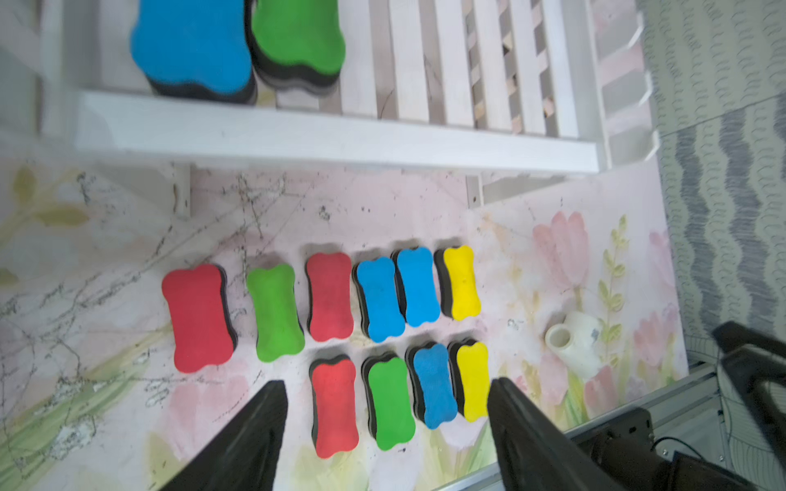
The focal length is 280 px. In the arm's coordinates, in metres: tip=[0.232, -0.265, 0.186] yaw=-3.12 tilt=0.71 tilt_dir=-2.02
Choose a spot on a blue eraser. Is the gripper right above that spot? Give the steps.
Blue eraser: pixel (375, 273)
Where the gripper would land: (323, 329)
Gap right in the picture ≈ 0.045 m
Gap up in the picture ≈ 0.045 m
Picture right, in the arm's axes = (cos(yaw), sin(yaw)) = (cos(-3.12), sin(-3.12)) = (-1.000, -0.022)
Picture up, in the arm's axes = (-sin(yaw), cos(yaw)) = (0.022, -1.000)
Move = gap right × picture right + gap up × picture up = 0.045 × (-1.000, -0.022) + 0.045 × (0.022, -1.000) = (-0.044, -0.046) m
Target = tip + move = (0.232, -0.265) + (-0.044, -0.046) = (0.188, -0.311) m
Distance to move = √((-0.044)² + (-0.046)²) = 0.064 m
Lined up (within 0.02 m)? 0.064 ≥ 0.02, so no
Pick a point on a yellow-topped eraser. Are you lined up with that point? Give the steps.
Yellow-topped eraser: pixel (473, 355)
Where the gripper would land: (323, 329)
Gap right in the picture ≈ 0.154 m
Gap up in the picture ≈ -0.033 m
Picture right, in the arm's axes = (cos(yaw), sin(yaw)) = (cos(-3.12), sin(-3.12)) = (-1.000, -0.022)
Picture up, in the arm's axes = (-sin(yaw), cos(yaw)) = (0.022, -1.000)
Move = gap right × picture right + gap up × picture up = 0.154 × (-1.000, -0.022) + (-0.033) × (0.022, -1.000) = (-0.155, 0.030) m
Target = tip + move = (0.232, -0.265) + (-0.155, 0.030) = (0.077, -0.235) m
Distance to move = √((-0.155)² + 0.030²) = 0.158 m
Lined up (within 0.02 m)? 0.158 ≥ 0.02, so no
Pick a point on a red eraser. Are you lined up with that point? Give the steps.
Red eraser: pixel (206, 338)
Where the gripper would land: (323, 329)
Gap right in the picture ≈ -0.086 m
Gap up in the picture ≈ -0.002 m
Picture right, in the arm's axes = (cos(yaw), sin(yaw)) = (cos(-3.12), sin(-3.12)) = (-1.000, -0.022)
Picture up, in the arm's axes = (-sin(yaw), cos(yaw)) = (0.022, -1.000)
Move = gap right × picture right + gap up × picture up = -0.086 × (-1.000, -0.022) + (-0.002) × (0.022, -1.000) = (0.086, 0.004) m
Target = tip + move = (0.232, -0.265) + (0.086, 0.004) = (0.318, -0.261) m
Distance to move = √(0.086² + 0.004²) = 0.086 m
Lined up (within 0.02 m)? 0.086 ≥ 0.02, so no
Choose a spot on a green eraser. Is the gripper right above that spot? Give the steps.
Green eraser: pixel (271, 283)
Where the gripper would land: (323, 329)
Gap right in the picture ≈ -0.043 m
Gap up in the picture ≈ 0.036 m
Picture right, in the arm's axes = (cos(yaw), sin(yaw)) = (cos(-3.12), sin(-3.12)) = (-1.000, -0.022)
Picture up, in the arm's axes = (-sin(yaw), cos(yaw)) = (0.022, -1.000)
Move = gap right × picture right + gap up × picture up = -0.043 × (-1.000, -0.022) + 0.036 × (0.022, -1.000) = (0.044, -0.035) m
Target = tip + move = (0.232, -0.265) + (0.044, -0.035) = (0.276, -0.300) m
Distance to move = √(0.044² + (-0.035)²) = 0.056 m
Lined up (within 0.02 m)? 0.056 ≥ 0.02, so no
